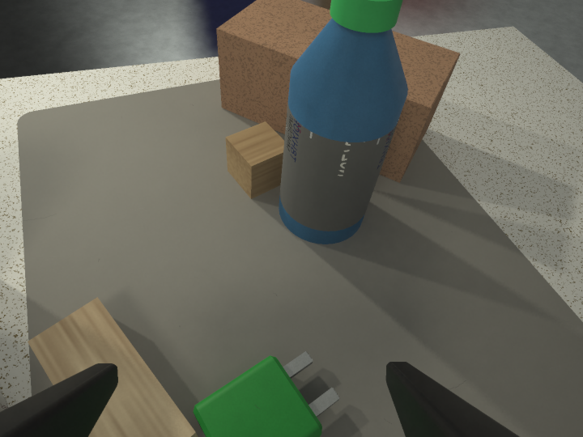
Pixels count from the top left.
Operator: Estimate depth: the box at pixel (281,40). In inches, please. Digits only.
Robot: 11.4
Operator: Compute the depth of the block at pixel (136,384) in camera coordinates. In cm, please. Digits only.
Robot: 18.8
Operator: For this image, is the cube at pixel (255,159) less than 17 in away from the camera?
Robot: yes
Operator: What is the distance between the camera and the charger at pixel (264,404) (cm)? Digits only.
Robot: 19.1
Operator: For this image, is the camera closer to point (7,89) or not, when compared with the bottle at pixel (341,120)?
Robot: no
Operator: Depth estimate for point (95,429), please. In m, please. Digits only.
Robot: 0.175
